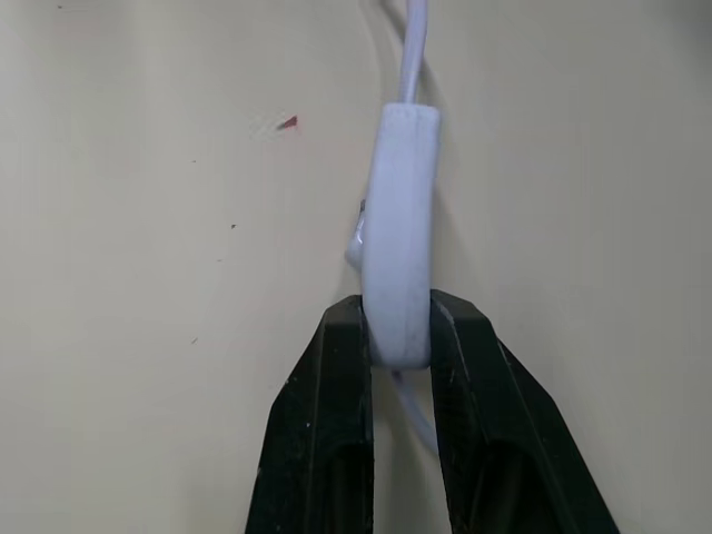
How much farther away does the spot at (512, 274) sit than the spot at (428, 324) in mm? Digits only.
31

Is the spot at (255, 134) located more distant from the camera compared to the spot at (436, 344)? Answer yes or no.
yes

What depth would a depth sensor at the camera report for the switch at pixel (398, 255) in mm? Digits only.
88

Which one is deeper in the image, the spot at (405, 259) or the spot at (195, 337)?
spot at (195, 337)

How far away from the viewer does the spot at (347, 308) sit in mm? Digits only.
83

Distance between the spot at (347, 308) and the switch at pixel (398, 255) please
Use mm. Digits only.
15

